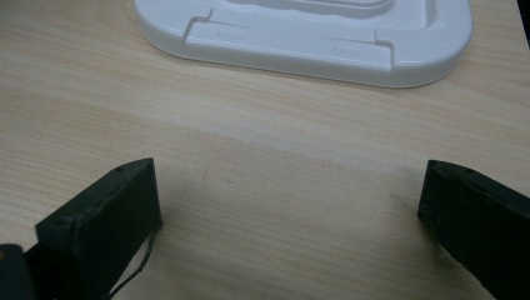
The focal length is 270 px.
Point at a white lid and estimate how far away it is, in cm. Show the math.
Position in the image: (313, 38)
Endpoints: (153, 44), (466, 44)
Span in the image = 466 - 153 = 313 px
Real span ≈ 14.6 cm
Distance from the camera = focal length · real span / span in the image = 270 · 14.6 / 313 = 12.6 cm
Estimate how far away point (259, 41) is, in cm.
12.4
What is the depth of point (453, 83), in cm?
12.5
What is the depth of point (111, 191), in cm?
6.4
